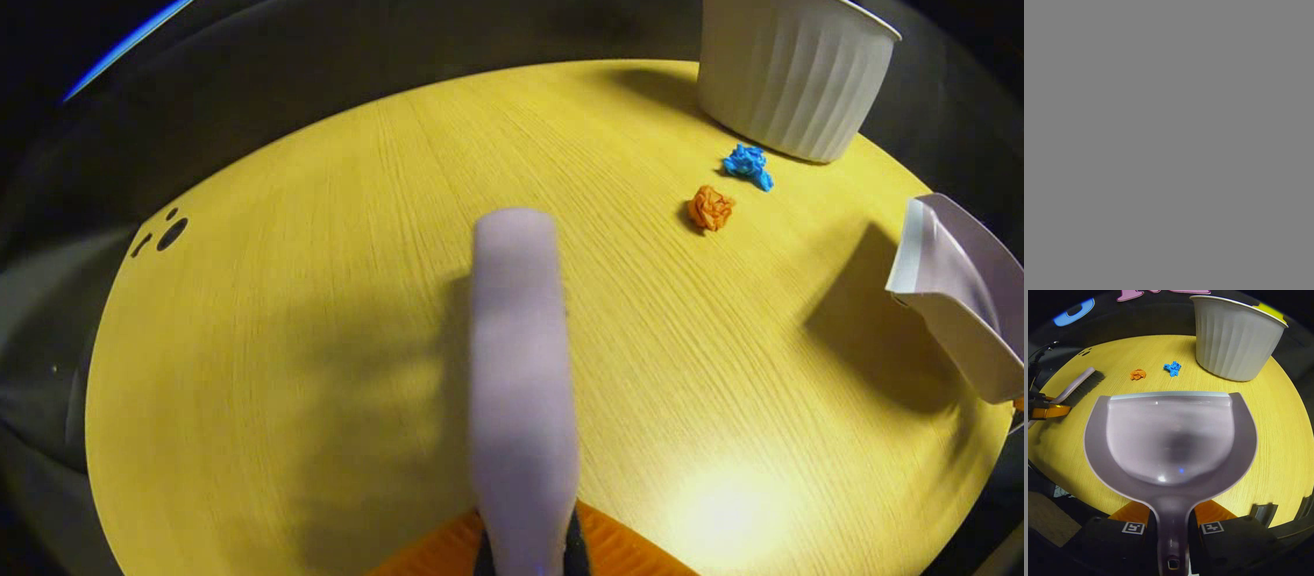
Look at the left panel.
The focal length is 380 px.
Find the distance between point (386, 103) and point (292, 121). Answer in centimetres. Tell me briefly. Point (386, 103) and point (292, 121) sit about 12.9cm from each other.
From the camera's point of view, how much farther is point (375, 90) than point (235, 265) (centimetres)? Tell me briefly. With point (235, 265) set to zero depth, point (375, 90) sits at 14.4cm.
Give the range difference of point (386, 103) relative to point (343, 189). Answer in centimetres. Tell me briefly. In this image, point (386, 103) is behind point (343, 189) by roughly 11.1cm.
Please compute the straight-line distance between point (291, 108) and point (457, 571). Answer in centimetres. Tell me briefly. The actual distance between point (291, 108) and point (457, 571) is close to 54.0cm.
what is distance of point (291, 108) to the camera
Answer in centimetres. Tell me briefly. From where the picture was taken, point (291, 108) is about 36.9cm away.
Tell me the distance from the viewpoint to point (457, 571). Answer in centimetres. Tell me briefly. In this image, the depth of point (457, 571) is roughly 7.8cm.
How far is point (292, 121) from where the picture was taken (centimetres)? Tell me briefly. Point (292, 121) sits 38.9cm from the camera.
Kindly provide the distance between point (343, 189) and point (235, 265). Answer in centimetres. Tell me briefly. A straight line from point (343, 189) to point (235, 265) would be 12.3cm long.
